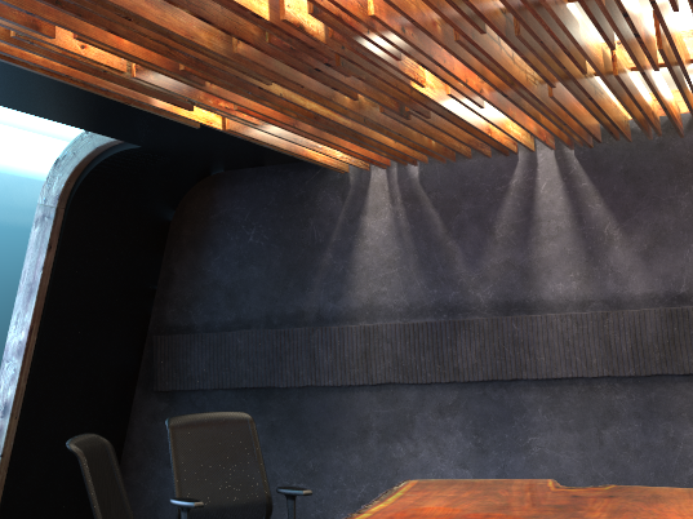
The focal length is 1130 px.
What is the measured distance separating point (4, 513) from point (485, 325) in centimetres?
373

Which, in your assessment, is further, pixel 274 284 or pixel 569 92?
pixel 274 284

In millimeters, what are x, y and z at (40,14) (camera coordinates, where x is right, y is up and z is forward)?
(-1250, 986, 4471)

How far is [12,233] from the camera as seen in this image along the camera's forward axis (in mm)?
9583

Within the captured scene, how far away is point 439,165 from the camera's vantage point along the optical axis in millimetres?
8910

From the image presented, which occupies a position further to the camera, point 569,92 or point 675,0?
point 569,92

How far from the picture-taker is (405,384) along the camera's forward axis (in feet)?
29.3

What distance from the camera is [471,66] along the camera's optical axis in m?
5.77

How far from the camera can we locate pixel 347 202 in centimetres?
916

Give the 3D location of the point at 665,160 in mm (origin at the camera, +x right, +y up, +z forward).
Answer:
(2274, 718, 8321)

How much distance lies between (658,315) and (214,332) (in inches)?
137

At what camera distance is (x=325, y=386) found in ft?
30.0

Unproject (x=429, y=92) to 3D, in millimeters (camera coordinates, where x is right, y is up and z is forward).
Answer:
(477, 951, 6483)

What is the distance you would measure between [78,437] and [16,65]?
1731 mm

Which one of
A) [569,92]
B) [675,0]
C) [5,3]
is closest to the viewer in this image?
[5,3]

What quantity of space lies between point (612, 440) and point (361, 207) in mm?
2472

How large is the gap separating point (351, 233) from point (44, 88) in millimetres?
3499

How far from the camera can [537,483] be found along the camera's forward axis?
6.37 m

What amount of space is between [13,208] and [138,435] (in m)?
2.18

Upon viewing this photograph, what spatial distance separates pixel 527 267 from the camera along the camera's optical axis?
8633 millimetres

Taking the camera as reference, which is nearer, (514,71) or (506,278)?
(514,71)

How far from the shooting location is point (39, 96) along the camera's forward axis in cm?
636

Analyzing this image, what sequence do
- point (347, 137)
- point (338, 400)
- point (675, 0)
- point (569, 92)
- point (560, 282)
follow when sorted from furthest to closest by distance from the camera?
point (338, 400)
point (560, 282)
point (347, 137)
point (569, 92)
point (675, 0)
